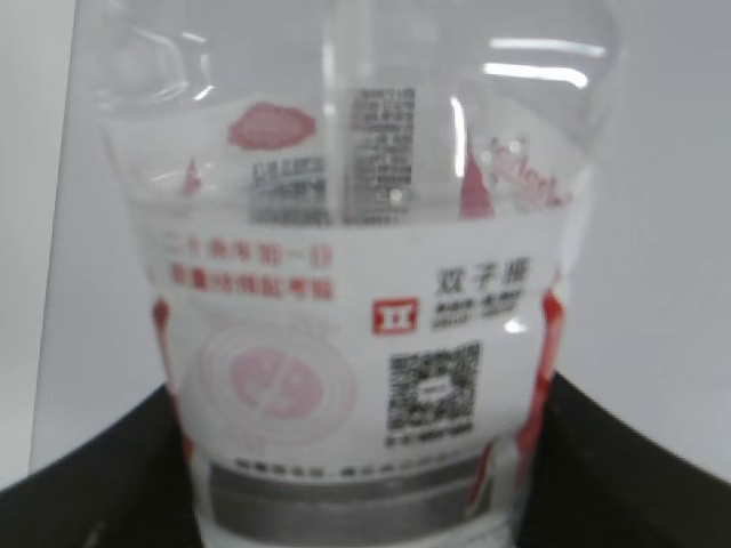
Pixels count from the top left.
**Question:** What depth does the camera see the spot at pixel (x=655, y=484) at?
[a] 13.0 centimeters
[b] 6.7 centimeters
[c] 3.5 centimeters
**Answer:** [b]

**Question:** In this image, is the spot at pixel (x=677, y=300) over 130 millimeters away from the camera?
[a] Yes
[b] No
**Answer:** [a]

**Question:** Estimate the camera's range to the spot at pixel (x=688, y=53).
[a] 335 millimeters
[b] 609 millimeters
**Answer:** [a]

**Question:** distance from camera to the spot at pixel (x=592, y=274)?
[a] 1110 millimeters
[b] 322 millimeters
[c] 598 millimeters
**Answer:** [b]

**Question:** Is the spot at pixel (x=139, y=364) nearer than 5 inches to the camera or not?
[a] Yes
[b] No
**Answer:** [b]

